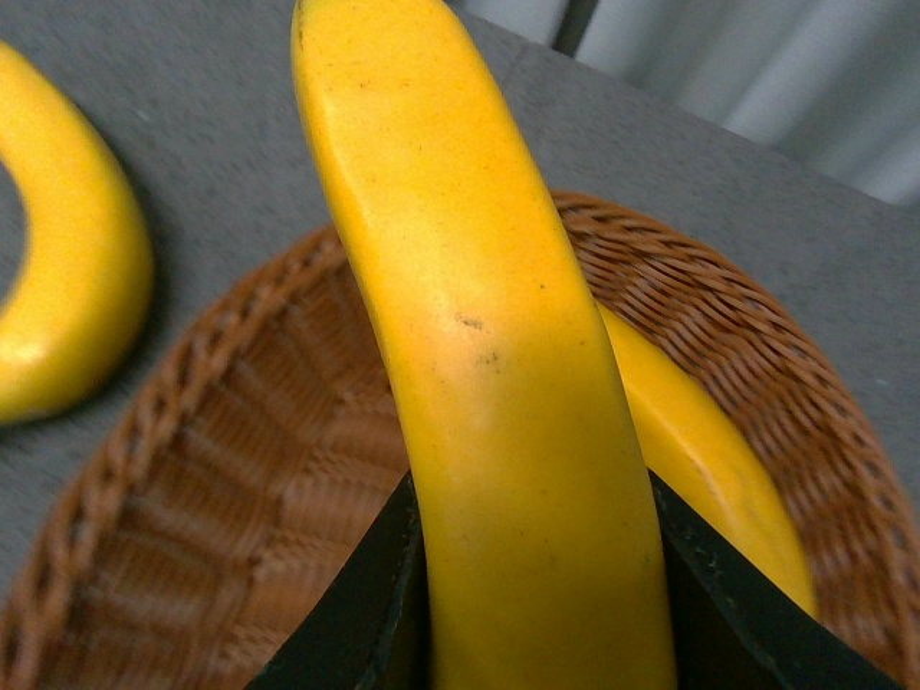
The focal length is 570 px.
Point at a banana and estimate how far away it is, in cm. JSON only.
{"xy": [489, 374], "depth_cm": 7.3}
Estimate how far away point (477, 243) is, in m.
0.077
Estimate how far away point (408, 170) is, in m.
0.079
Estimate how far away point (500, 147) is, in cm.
8.3
